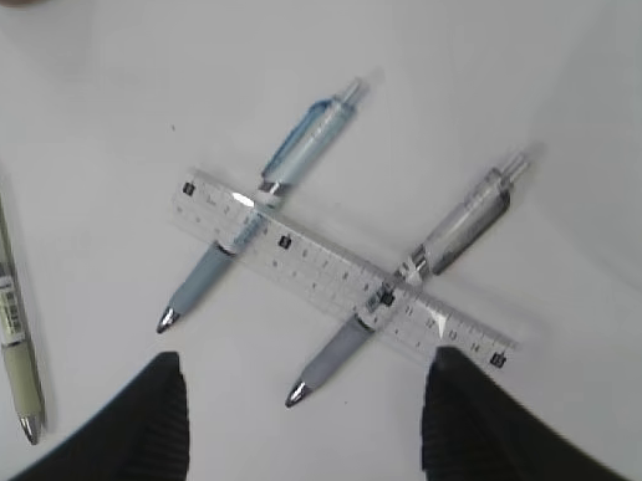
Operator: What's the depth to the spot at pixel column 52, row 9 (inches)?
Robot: 11 inches
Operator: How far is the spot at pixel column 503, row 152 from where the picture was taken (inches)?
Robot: 10 inches
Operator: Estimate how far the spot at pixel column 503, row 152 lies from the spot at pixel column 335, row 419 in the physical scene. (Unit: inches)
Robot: 5 inches
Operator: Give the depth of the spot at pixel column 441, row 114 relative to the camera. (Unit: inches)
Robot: 10 inches
